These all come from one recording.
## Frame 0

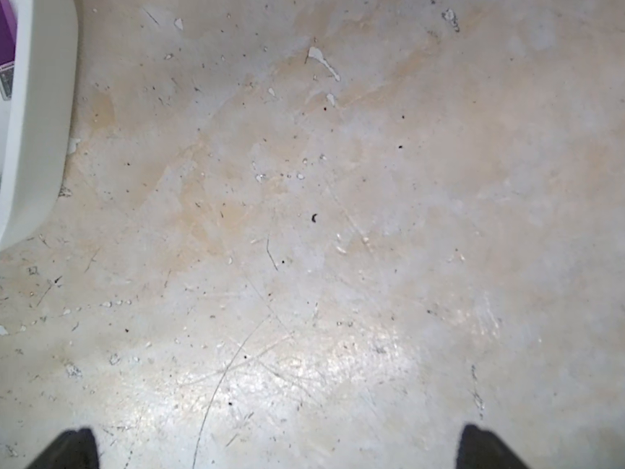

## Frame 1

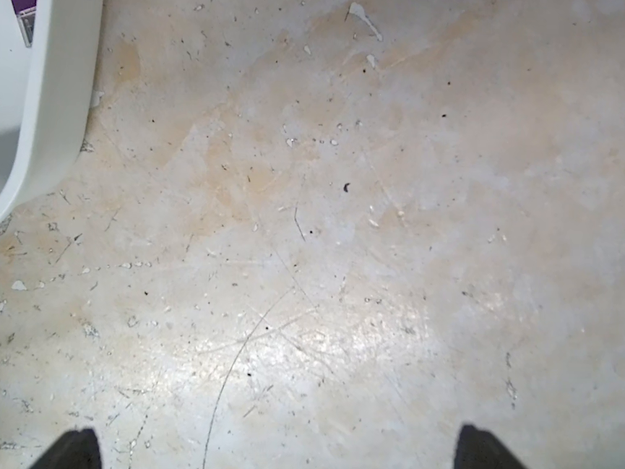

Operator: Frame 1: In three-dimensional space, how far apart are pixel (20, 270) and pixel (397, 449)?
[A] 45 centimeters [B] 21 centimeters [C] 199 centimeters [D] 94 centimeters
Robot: B
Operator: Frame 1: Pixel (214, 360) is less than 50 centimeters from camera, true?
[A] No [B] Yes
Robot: B
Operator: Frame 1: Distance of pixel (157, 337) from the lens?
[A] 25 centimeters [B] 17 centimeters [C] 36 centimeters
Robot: A
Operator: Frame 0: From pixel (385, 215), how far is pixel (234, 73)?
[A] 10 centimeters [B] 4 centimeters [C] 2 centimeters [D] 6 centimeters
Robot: A
